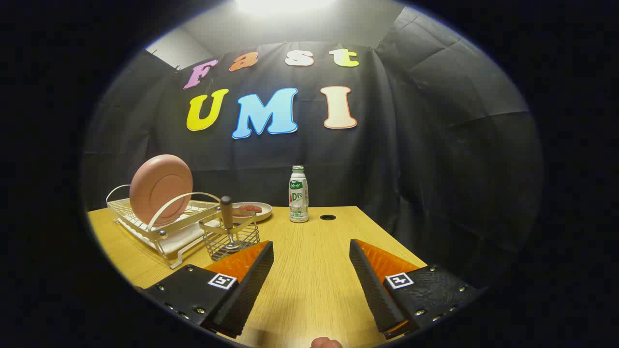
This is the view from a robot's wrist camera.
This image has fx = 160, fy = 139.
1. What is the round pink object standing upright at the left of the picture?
It looks like a pink plate standing in a rack.
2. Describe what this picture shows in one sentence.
A fisheye view past two gripper fingers shows a table with a dish rack, a wire basket and a bottle, in front of a dark curtain with colourful letters reading "Fast UMI".
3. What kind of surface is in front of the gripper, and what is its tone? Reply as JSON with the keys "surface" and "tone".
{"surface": "wooden tabletop", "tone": "light"}
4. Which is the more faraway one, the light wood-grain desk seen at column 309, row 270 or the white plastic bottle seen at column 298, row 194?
the white plastic bottle
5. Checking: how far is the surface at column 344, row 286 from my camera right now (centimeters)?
16.8 cm
